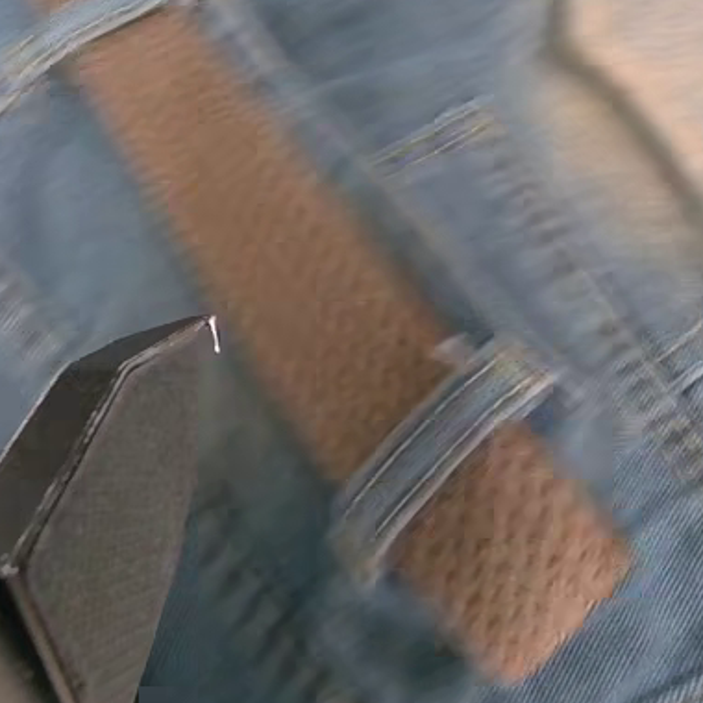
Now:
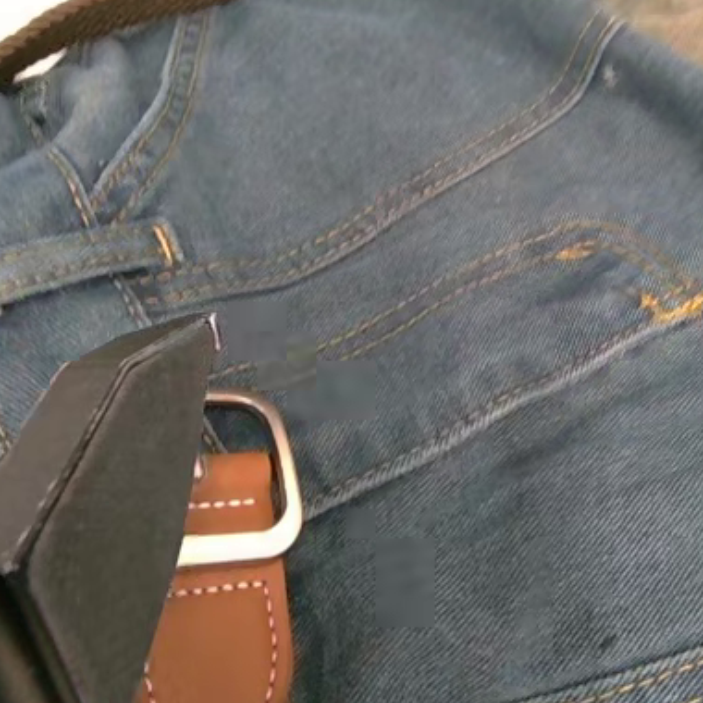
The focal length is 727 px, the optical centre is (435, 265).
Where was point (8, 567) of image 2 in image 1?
on the gripper
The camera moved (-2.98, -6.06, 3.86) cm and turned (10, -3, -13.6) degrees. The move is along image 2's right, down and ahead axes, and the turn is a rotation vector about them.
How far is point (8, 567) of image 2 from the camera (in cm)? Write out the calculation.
Same point in image 1: it moves with the camera, so can't triangulate
Depth by eye: about 5.5 cm
